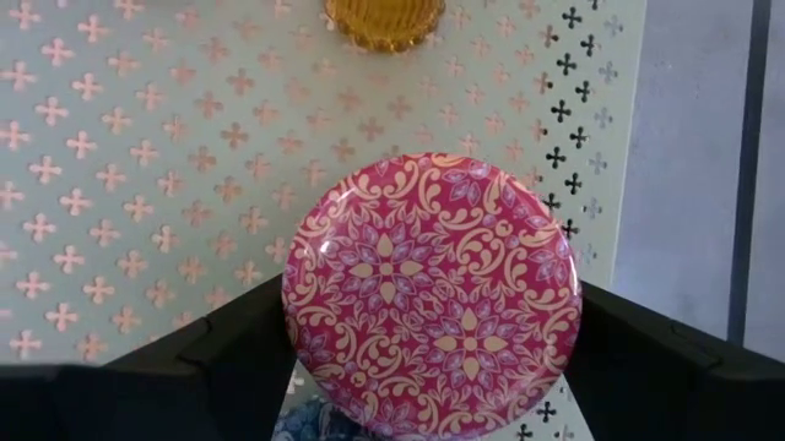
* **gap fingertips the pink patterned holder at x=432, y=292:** 3.2 centimetres
